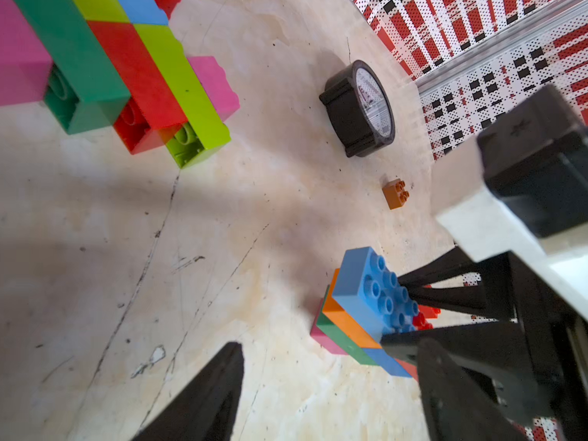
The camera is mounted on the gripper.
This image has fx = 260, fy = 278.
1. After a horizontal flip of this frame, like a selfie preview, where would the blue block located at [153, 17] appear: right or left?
Right
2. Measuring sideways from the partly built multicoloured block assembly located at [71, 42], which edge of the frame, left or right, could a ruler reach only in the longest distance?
Right
